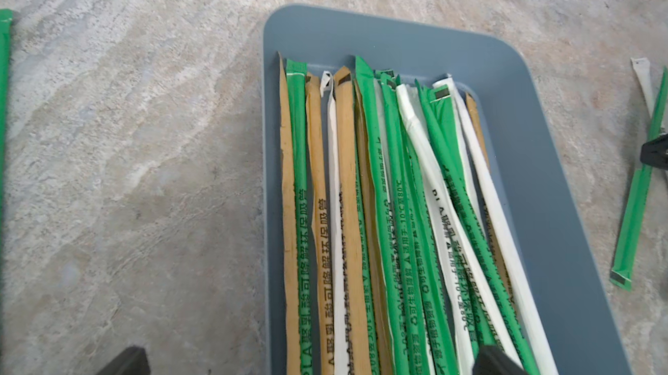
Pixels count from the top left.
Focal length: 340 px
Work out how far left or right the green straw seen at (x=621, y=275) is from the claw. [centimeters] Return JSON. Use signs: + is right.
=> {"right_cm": 22.0}
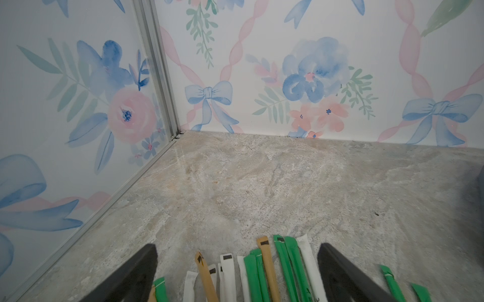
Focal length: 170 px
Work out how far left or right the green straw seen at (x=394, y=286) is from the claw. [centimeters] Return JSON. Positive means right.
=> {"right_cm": 16.0}
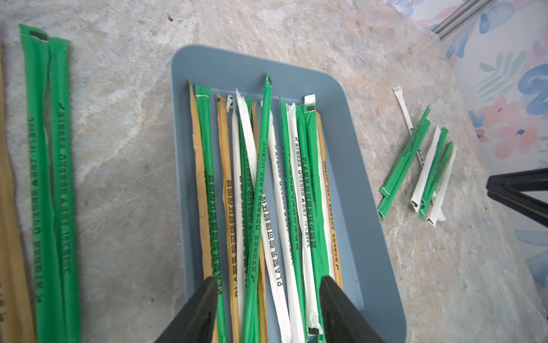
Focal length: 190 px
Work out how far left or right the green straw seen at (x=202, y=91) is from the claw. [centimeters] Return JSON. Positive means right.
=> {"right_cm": -6.6}
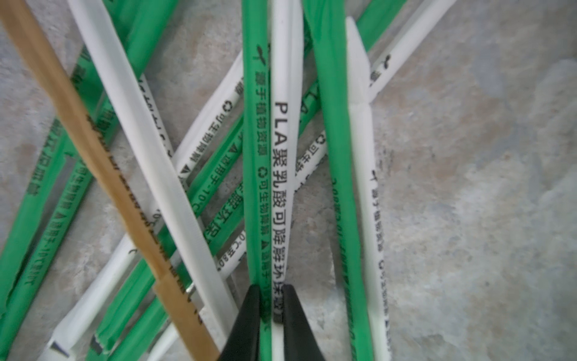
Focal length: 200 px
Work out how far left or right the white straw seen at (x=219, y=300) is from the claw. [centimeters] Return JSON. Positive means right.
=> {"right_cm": -2.6}
